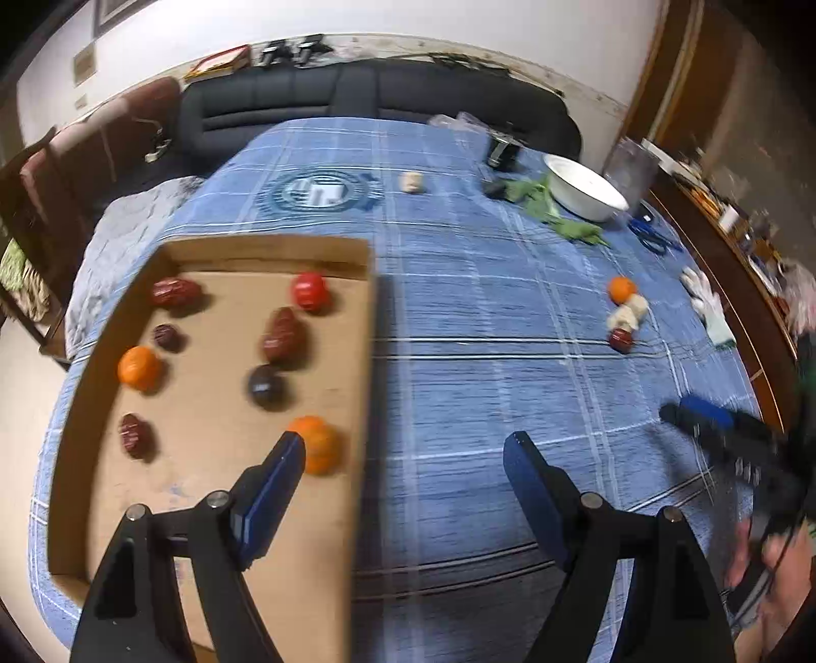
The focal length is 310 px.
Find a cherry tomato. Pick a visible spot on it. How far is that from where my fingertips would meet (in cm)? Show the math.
Where the fingertips would meet: at (402, 433), depth ≈ 13.1 cm
Cherry tomato: at (310, 293), depth ≈ 20.8 cm
Forward = object depth - fingertip depth = 20.8 - 13.1 = 7.7 cm
Right of the fingertips ≈ -6.4 cm
Down from the fingertips ≈ -7.5 cm
Total distance = √(forward² + right² + down²) = √(7.7² + (-6.4)² + (-7.5)²) = 12.5 cm
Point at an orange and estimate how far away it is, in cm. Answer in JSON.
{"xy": [324, 452], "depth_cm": 15.1}
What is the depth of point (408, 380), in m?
0.208
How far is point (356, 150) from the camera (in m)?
0.408
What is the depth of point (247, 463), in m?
0.158
